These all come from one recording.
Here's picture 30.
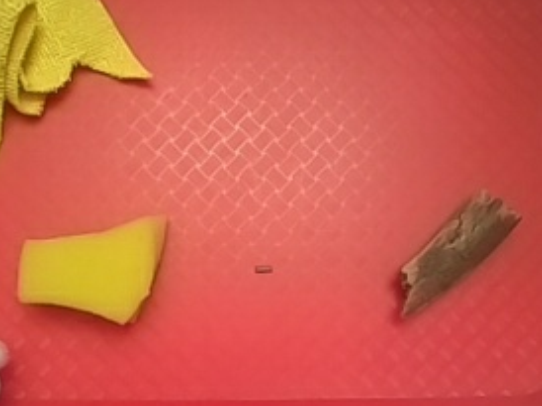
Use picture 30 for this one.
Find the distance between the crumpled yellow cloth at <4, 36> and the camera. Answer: Approx. 26.6 cm.
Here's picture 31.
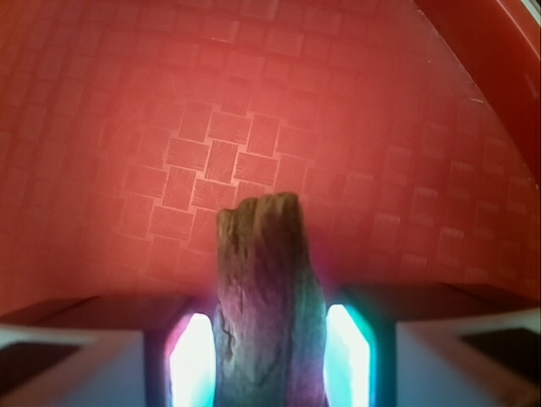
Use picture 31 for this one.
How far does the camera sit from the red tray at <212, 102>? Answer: Approx. 8.2 cm.
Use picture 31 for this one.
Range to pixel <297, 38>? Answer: Approx. 8.3 cm.
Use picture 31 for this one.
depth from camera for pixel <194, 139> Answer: Approx. 8.2 cm.
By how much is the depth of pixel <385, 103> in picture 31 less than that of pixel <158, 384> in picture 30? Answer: 18.6 cm.
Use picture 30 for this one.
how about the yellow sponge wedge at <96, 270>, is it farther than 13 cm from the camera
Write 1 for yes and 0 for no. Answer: 1
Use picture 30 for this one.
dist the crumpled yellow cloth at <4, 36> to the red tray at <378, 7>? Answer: Approx. 16.6 cm.
